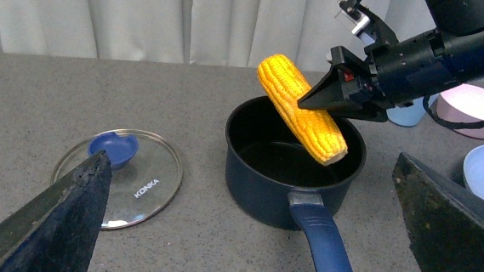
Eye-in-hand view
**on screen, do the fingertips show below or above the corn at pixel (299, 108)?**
Below

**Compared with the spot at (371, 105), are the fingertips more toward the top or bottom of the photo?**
Bottom

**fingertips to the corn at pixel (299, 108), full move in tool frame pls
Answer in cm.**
7.8 centimeters right; 12.5 centimeters down; 23.6 centimeters forward

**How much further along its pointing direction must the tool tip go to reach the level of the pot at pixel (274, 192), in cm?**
~18.9 centimeters

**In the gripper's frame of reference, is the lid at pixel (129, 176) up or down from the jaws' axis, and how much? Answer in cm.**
25.1 centimeters down

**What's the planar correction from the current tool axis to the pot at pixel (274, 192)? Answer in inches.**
2.0 inches right; 8.0 inches down

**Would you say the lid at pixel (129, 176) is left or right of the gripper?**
Left

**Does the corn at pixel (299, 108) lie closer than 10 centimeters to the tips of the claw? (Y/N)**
N

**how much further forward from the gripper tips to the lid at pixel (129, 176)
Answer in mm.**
~267 millimeters

